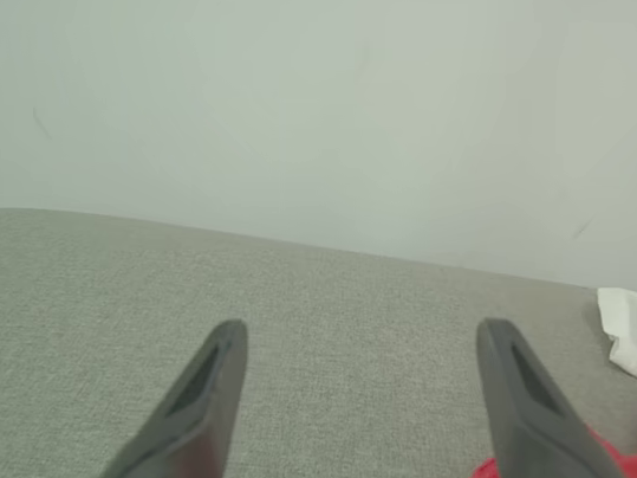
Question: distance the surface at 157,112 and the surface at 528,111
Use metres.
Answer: Taking depth into account, the surface at 157,112 and the surface at 528,111 are 0.374m apart.

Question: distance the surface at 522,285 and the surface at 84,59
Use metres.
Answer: Taking depth into account, the surface at 522,285 and the surface at 84,59 are 0.467m apart.

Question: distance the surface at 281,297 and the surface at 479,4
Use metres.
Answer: Taking depth into account, the surface at 281,297 and the surface at 479,4 are 0.364m apart.

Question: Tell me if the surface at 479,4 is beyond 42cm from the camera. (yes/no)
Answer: Yes.

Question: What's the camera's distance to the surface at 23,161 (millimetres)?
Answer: Seen from the camera, the surface at 23,161 lies at a depth of 628mm.

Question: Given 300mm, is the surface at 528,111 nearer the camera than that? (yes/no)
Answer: No.

